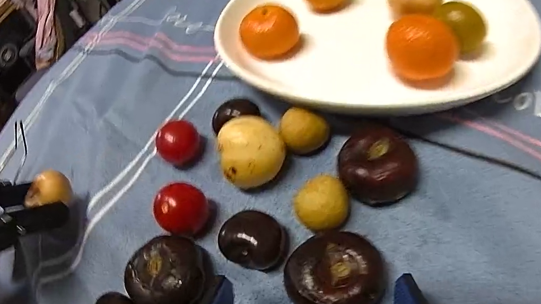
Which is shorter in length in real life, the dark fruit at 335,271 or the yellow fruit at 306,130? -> yellow fruit
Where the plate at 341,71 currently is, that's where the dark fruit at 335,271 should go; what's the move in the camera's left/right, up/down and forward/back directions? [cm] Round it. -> 1 right / 12 up / 8 forward
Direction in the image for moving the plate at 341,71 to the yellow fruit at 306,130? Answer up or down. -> down
